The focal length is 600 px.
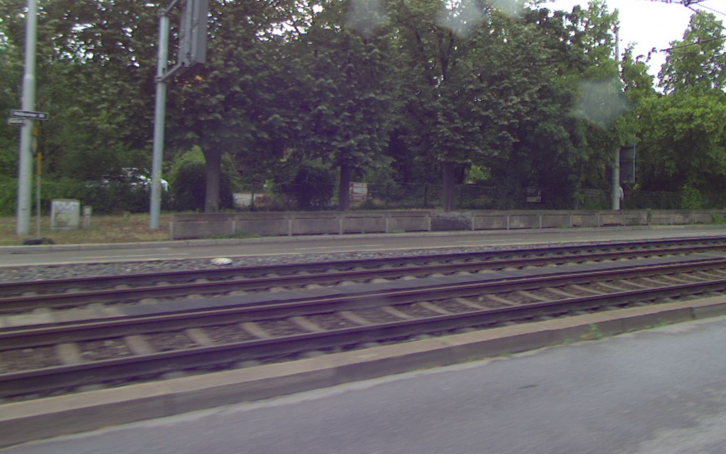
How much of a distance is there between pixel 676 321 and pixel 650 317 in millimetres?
422

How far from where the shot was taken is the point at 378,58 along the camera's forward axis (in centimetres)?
2290

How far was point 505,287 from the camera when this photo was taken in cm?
959

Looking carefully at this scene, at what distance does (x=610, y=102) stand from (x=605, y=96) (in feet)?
5.03

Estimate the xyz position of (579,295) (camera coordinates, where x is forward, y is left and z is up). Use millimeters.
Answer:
(9446, -3278, -988)

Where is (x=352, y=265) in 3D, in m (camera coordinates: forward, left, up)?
(11.93, 0.23, -0.72)

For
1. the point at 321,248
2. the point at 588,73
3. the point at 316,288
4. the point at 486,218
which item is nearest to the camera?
the point at 316,288

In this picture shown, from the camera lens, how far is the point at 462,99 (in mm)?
26954

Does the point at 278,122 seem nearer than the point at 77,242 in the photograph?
No

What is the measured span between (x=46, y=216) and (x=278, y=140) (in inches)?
351

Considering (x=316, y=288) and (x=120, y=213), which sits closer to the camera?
(x=316, y=288)

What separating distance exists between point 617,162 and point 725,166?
913 centimetres

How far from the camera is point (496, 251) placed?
1460 centimetres

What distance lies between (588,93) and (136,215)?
2565 centimetres

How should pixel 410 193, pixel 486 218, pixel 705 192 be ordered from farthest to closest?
pixel 705 192
pixel 410 193
pixel 486 218

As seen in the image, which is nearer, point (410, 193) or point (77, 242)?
point (77, 242)

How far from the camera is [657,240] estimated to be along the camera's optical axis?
729 inches

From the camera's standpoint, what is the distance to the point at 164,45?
65.1 feet

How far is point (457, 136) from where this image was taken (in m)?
27.2

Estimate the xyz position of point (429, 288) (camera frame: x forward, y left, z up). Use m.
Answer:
(8.66, -0.94, -0.82)

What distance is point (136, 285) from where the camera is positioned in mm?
9416

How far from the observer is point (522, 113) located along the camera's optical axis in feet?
89.3

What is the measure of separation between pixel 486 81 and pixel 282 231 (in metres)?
12.9
